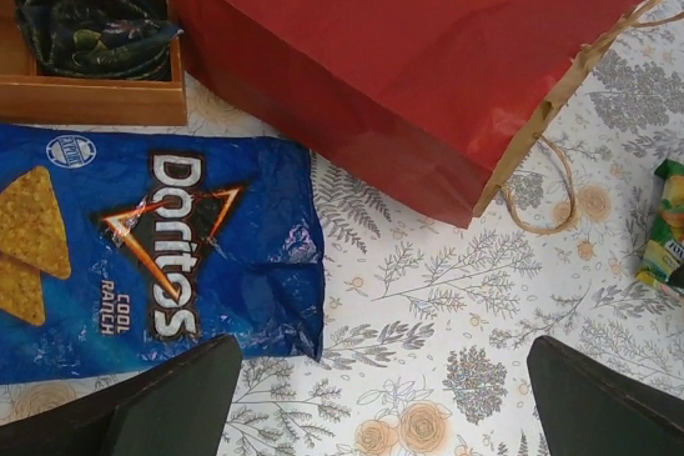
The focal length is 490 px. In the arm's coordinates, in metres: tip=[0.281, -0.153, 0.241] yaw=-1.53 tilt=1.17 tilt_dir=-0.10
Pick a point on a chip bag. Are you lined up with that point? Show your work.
Chip bag: at (144, 245)
Where the gripper would land, going straight down: (291, 390)
Error right in the picture ≈ -0.107 m
Error up in the picture ≈ 0.090 m
Picture right, in the arm's axes = (cos(yaw), sin(yaw)) = (cos(-1.53), sin(-1.53)) = (0.041, -0.999)
Picture up, in the arm's axes = (-sin(yaw), cos(yaw)) = (0.999, 0.041)
Move = error right × picture right + error up × picture up = -0.107 × (0.041, -0.999) + 0.090 × (0.999, 0.041) = (0.086, 0.111) m
Target = tip + move = (0.281, -0.153) + (0.086, 0.111) = (0.367, -0.042) m
Distance to move = √(0.086² + 0.111²) = 0.140 m
Lined up (within 0.02 m)? 0.140 ≥ 0.02, so no
